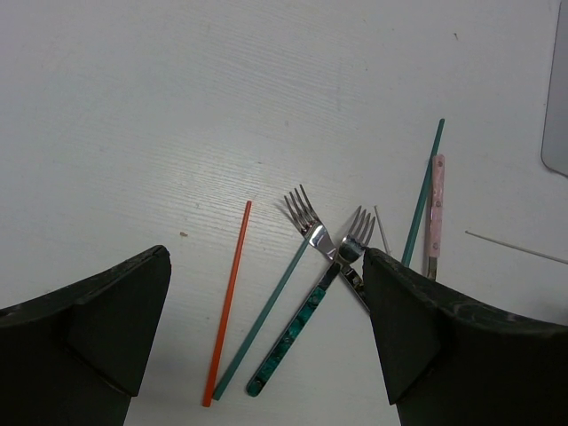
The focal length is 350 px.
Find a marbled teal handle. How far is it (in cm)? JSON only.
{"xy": [271, 363], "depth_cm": 31.7}
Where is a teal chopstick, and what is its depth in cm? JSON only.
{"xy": [247, 342], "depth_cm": 32.0}
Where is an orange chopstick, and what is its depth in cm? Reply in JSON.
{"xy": [216, 359], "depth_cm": 31.0}
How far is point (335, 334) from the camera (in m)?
0.342
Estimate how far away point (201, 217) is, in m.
0.326
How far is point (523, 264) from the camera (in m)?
0.408
